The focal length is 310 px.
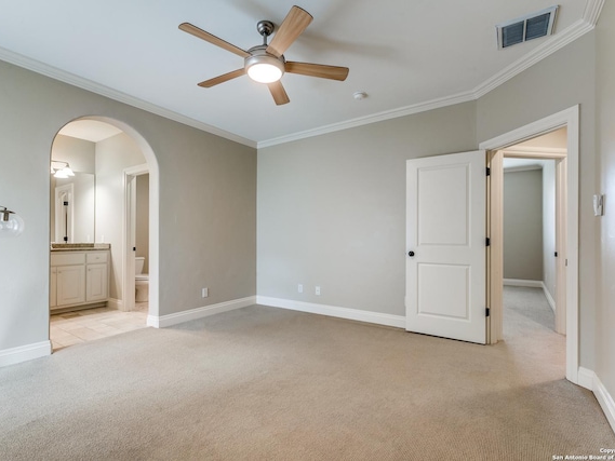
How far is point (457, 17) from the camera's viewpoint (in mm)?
2225

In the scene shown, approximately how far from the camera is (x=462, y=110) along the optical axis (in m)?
3.48

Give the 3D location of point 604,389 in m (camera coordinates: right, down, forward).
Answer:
(1.86, 0.99, 2.01)

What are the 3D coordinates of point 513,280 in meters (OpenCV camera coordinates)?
(4.66, 1.13, 7.22)

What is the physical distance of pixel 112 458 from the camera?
4.95ft

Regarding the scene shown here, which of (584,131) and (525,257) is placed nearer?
(584,131)

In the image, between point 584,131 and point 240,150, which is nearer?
point 584,131

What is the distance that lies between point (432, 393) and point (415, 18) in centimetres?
264

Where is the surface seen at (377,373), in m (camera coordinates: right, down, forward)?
(0.56, 1.15, 2.53)

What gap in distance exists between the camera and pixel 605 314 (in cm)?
198

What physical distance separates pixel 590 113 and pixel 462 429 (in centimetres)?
228

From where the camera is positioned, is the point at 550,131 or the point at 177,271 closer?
the point at 550,131

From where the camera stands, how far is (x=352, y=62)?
2778 millimetres

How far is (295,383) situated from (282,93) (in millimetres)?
2344

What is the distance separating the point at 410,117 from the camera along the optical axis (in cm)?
380

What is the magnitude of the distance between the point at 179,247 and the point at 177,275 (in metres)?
0.36

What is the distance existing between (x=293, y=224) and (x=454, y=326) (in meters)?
2.51

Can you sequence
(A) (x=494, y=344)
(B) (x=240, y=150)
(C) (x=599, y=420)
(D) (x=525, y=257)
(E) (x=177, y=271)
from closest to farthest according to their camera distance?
(C) (x=599, y=420) < (A) (x=494, y=344) < (E) (x=177, y=271) < (B) (x=240, y=150) < (D) (x=525, y=257)

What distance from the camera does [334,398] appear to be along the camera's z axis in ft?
6.95

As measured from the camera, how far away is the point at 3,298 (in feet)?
8.40

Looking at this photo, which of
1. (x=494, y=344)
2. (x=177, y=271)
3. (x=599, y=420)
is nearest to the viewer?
(x=599, y=420)

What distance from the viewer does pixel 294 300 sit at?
4.70m

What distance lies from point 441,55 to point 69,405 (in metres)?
3.80
